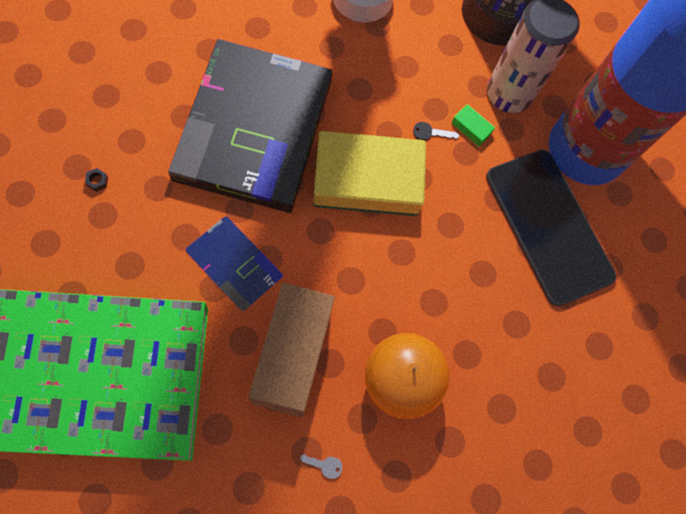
I'd like the distance from the camera to the box at (x=251, y=126). In centimeters, please.
70.6
What's the depth of the can at (x=532, y=54) in this frame (centimeters)?
65.9
Estimate the distance between the camera and the sponge at (x=370, y=173). In centimeters, please.
69.1
distance from camera to the phone at (x=550, y=227) (centimeters)?
71.7
